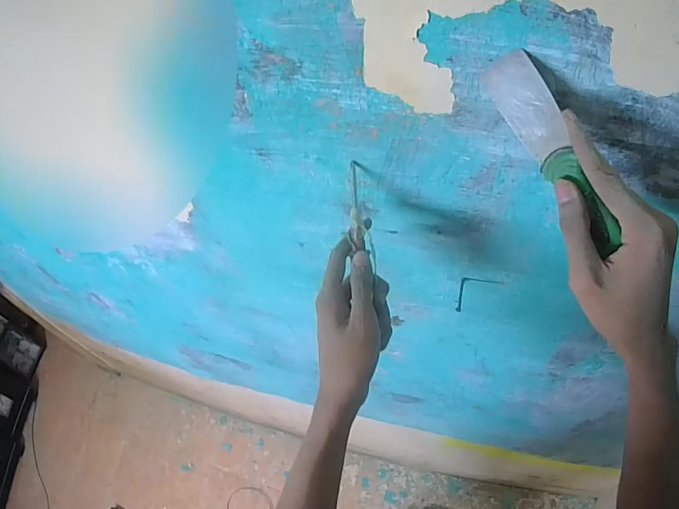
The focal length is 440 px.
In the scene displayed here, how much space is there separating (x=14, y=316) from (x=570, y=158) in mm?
3410

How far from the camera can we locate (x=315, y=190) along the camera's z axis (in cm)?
47.2

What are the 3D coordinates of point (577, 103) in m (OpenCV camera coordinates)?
(0.173, -0.118, 0.278)

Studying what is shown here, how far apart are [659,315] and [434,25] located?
25.0cm

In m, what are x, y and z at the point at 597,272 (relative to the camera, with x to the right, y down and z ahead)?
(0.163, 0.008, 0.244)

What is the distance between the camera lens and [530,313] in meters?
0.542

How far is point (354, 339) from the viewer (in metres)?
0.362

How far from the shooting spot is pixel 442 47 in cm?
28.4

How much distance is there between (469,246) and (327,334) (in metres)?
0.197

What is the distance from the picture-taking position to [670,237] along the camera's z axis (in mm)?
223

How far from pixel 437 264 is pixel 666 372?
1.018 ft

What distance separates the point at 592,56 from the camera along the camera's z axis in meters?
0.242

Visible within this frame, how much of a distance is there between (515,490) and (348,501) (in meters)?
0.826

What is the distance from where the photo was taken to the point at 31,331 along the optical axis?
244.8cm

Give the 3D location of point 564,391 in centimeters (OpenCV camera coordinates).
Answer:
(42.1, 25.2, 71.7)

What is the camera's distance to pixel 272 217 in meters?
0.546

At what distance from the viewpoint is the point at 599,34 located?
0.745ft
